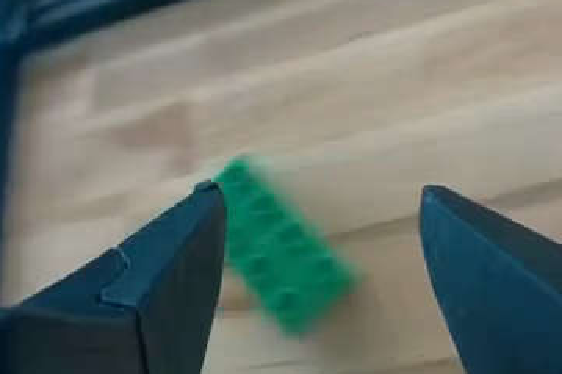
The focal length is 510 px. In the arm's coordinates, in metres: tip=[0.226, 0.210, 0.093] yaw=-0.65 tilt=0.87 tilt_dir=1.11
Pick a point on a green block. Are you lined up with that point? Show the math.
Green block: pixel (296, 276)
Going straight down, the gripper lands at: (360, 284)
Gap right in the picture ≈ -0.019 m
Gap up in the picture ≈ -0.001 m
Picture right, in the arm's axes = (cos(yaw), sin(yaw)) = (cos(-0.65), sin(-0.65)) = (0.796, -0.605)
Picture up, in the arm's axes = (-sin(yaw), cos(yaw)) = (0.605, 0.796)
Move = gap right × picture right + gap up × picture up = -0.019 × (0.796, -0.605) + (-0.001) × (0.605, 0.796) = (-0.016, 0.011) m
Goal = tip + move = (0.226, 0.210) + (-0.016, 0.011) = (0.210, 0.221) m
Distance to move = √((-0.016)² + 0.011²) = 0.019 m
Lined up (within 0.02 m)? 0.019 < 0.02, so yes
